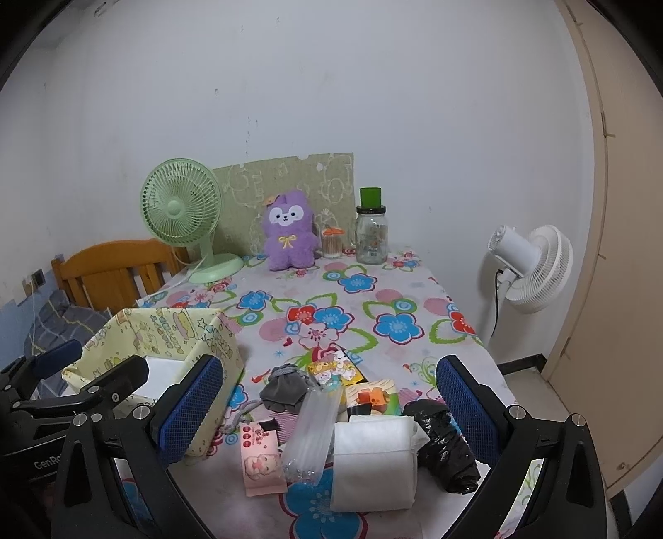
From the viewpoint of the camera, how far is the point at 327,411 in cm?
22.0

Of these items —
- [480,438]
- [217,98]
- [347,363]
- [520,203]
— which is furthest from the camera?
[520,203]

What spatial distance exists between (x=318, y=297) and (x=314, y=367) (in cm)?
21.9

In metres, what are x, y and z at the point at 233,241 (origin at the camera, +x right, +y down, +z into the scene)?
(-0.304, -0.135, 0.768)

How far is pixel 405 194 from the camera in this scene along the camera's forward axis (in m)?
0.701

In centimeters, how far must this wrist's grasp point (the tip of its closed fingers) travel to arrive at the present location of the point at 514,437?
9.6

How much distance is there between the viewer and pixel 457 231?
743 millimetres

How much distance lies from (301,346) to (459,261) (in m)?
0.658

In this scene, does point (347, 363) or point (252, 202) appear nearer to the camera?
point (347, 363)

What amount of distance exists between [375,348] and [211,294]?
1.326 feet

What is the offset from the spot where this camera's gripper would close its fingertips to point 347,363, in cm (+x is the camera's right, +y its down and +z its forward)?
(2.1, 6.1, 17.5)

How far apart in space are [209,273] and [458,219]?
76.0 centimetres

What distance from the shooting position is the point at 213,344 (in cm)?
25.8

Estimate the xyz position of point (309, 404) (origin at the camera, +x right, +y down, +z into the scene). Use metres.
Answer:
(-0.020, 0.120, 0.235)

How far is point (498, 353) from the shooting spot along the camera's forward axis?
0.999 m

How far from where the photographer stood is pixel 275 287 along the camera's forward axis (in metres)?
0.560

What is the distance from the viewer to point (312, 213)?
0.671 meters

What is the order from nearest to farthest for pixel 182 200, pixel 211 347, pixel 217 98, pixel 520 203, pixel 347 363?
1. pixel 211 347
2. pixel 347 363
3. pixel 182 200
4. pixel 217 98
5. pixel 520 203

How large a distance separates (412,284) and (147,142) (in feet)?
3.051

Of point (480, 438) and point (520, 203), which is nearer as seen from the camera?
point (480, 438)

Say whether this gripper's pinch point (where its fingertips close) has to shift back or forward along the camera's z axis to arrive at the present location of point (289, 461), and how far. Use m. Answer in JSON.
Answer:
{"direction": "forward", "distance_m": 0.053}

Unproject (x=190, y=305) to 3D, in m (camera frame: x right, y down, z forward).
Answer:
(-0.310, 0.048, 0.511)

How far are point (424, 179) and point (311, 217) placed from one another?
35.7cm

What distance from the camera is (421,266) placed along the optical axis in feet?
2.017

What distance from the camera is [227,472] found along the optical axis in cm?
19.2

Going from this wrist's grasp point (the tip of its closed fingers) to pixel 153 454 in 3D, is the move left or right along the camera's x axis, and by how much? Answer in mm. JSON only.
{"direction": "left", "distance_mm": 50}
